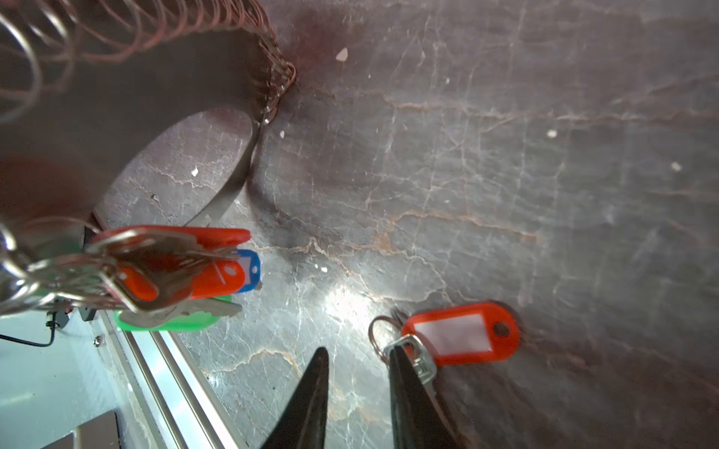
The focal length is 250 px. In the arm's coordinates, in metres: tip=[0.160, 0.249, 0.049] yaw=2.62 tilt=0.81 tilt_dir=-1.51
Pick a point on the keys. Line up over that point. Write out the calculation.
Keys: pixel (463, 333)
Where the gripper would land: (389, 337)
Error right in the image ≈ 0.035 m
Error up in the image ≈ 0.006 m
Image right, in the arm's axes = (cos(yaw), sin(yaw)) = (cos(2.62), sin(2.62)) = (-0.867, 0.498)
Image up, in the arm's axes = (-sin(yaw), cos(yaw)) = (-0.498, -0.867)
Move = error right · image right + error up · image up = 0.035 · (-0.867, 0.498) + 0.006 · (-0.498, -0.867) = (-0.033, 0.012) m
New position = tip + move = (0.160, 0.249) + (-0.033, 0.012) = (0.127, 0.261) m
Distance to move = √((-0.033)² + 0.012²) = 0.035 m
Lined up before moving (within 0.02 m)? 0.035 ≥ 0.02, so no
